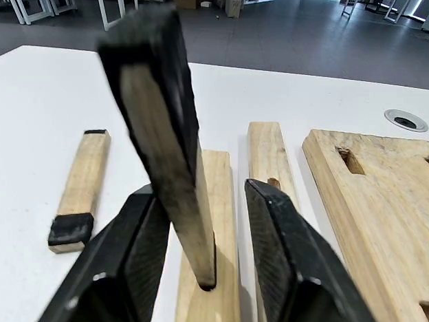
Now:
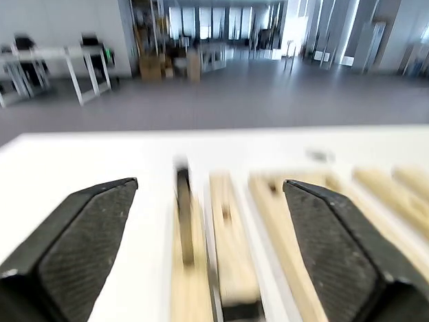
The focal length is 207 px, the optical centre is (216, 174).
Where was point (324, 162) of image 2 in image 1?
[415, 129]
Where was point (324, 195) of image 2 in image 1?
on the gripper
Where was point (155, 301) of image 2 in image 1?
hidden
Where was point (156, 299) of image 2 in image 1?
hidden
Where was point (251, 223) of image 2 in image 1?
[306, 206]
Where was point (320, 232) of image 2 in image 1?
on the gripper
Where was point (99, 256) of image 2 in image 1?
on the gripper
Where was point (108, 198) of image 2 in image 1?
on the gripper
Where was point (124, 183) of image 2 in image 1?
on the gripper
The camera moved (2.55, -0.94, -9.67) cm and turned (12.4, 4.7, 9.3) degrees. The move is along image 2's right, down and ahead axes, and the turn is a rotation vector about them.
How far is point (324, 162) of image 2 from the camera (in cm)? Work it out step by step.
Match in image 1: (415, 129)
Lens distortion: small
Corrected for the turn = (415, 129) rotated by (-12.4, -4.7, -9.3) degrees = (373, 149)
Disparity in x = 373 - 324 = 49 px
Pixels from centre = 373 - 216 = 157 px
Depth = (focal length · move right - pixels from centre · move ahead) / disparity = (207 · 2.55 - 157 · (-9.67)) / 49 = (527.85 - (-1518.19)) / 49 = 2046.04 / 49 = 41.8 cm
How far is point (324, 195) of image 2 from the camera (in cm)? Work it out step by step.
Match in image 1: it moves with the camera, so can't triangulate
Depth ≈ 7.0 cm
